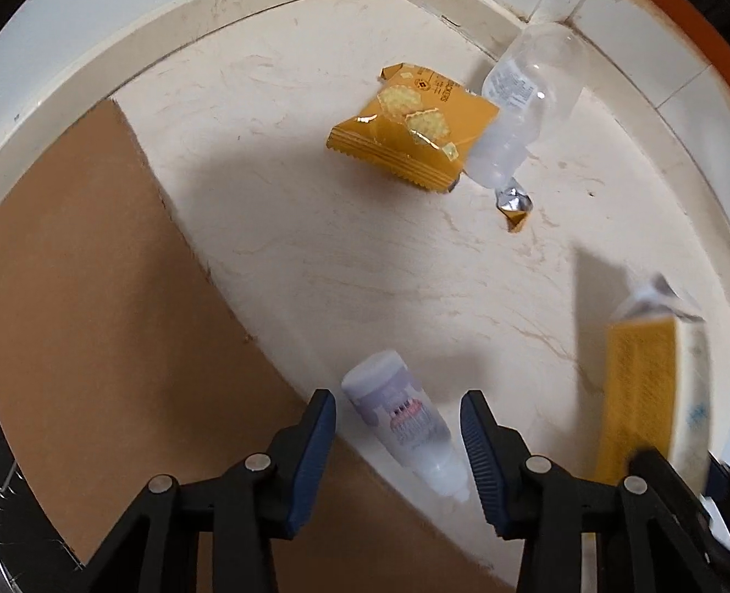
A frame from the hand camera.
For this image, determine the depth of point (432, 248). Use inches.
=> 6 inches
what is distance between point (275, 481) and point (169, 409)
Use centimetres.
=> 8 centimetres
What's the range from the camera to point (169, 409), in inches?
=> 5 inches
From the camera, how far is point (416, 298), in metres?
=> 0.15 metres
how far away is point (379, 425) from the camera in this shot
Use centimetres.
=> 12 centimetres
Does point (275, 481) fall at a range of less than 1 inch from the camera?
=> No
